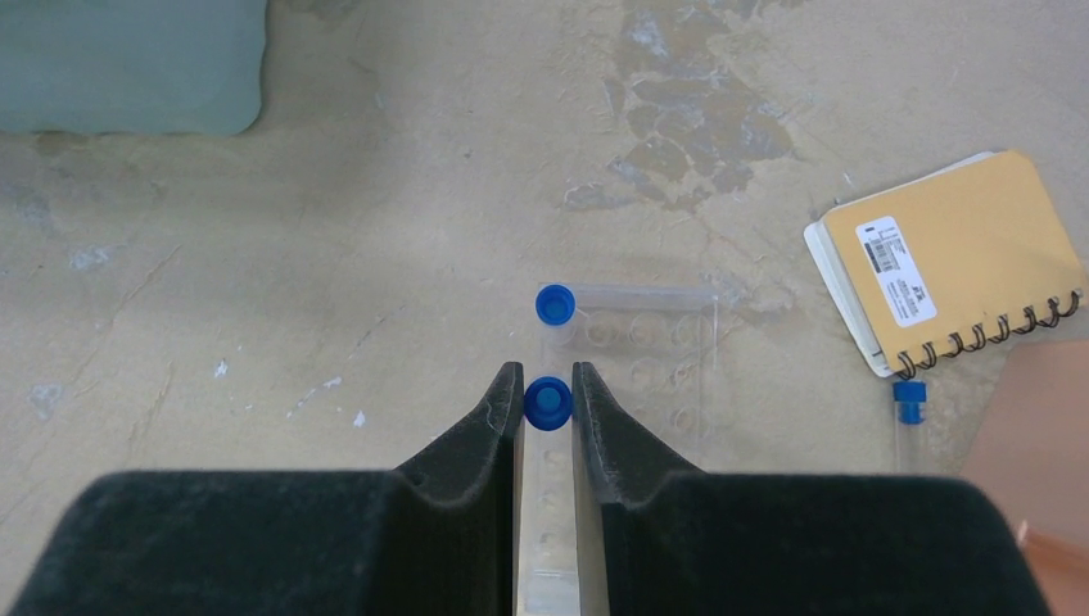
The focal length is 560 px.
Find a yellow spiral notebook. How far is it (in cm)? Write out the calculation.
Position in the image: (950, 268)
Endpoints: (916, 180), (979, 348)
Size in the image = sqrt((979 - 916)^2 + (348 - 180)^2) = 179 px
Actual size ≈ 8.3 cm
Depth = focal length * actual size / size in the image = 560 * 8.3 / 179 = 26.0 cm
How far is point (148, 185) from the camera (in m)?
0.273
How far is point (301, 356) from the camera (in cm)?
26.4
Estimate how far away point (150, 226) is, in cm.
27.1
